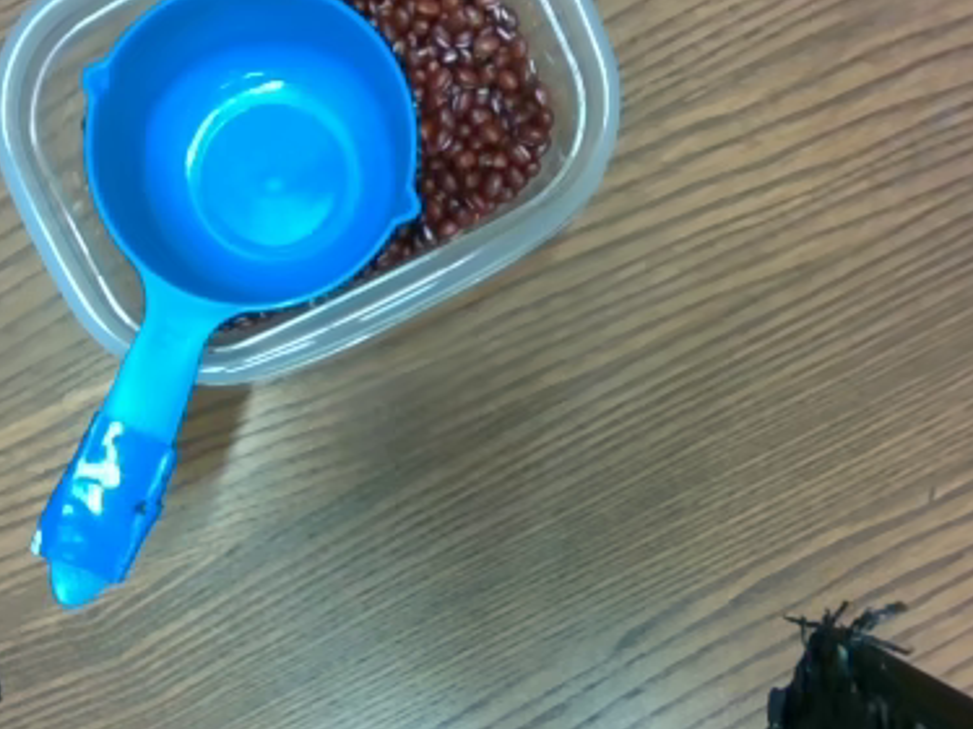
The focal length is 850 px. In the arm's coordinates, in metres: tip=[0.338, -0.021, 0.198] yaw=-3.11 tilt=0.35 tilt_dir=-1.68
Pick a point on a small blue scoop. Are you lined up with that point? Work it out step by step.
Small blue scoop: pixel (248, 123)
Spot straight below the gripper: (361, 417)
Gap right in the image ≈ -0.036 m
Gap up in the image ≈ 0.096 m
Image right, in the arm's axes = (cos(yaw), sin(yaw)) = (cos(-3.11), sin(-3.11)) = (-1.000, -0.032)
Image up, in the arm's axes = (-sin(yaw), cos(yaw)) = (0.032, -1.000)
Move = gap right × image right + gap up × image up = -0.036 × (-1.000, -0.032) + 0.096 × (0.032, -1.000) = (0.039, -0.095) m
Goal = tip + move = (0.338, -0.021) + (0.039, -0.095) = (0.377, -0.116) m
Length of the move = √(0.039² + (-0.095)²) = 0.103 m
Lined up (within 0.02 m)? 0.103 ≥ 0.02, so no
